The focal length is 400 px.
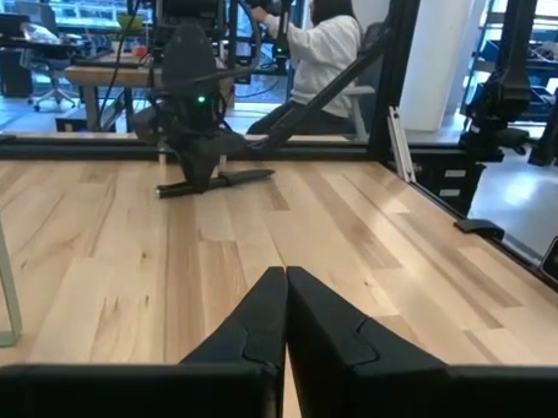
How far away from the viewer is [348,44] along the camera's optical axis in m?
2.137

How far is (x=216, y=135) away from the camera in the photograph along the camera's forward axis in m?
0.535

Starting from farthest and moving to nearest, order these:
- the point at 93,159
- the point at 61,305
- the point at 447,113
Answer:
the point at 447,113 → the point at 93,159 → the point at 61,305

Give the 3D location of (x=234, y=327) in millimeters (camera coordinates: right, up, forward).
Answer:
(-8, -21, 68)

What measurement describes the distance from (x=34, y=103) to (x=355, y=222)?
4231 mm

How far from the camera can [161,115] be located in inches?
19.67

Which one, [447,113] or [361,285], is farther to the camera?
[447,113]

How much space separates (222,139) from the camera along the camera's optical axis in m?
0.536

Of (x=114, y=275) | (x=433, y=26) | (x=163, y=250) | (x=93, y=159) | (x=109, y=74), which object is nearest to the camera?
(x=114, y=275)

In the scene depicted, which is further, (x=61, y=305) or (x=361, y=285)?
(x=361, y=285)

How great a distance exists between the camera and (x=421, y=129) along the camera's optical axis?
4296 mm

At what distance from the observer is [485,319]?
377mm

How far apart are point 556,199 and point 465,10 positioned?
1.993 metres

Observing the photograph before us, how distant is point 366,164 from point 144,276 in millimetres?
520

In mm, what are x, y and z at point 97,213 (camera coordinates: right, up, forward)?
(-236, -6, 500)

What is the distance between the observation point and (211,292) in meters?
0.376

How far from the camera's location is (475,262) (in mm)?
471

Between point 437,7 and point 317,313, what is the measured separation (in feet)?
14.590

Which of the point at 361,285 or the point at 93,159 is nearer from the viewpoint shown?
the point at 361,285

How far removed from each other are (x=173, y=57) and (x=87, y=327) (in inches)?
11.77

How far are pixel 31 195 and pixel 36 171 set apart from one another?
109 millimetres

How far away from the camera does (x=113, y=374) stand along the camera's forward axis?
0.033 metres

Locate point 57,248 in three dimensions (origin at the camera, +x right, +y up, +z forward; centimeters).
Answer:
(-24.5, -4.3, 42.0)
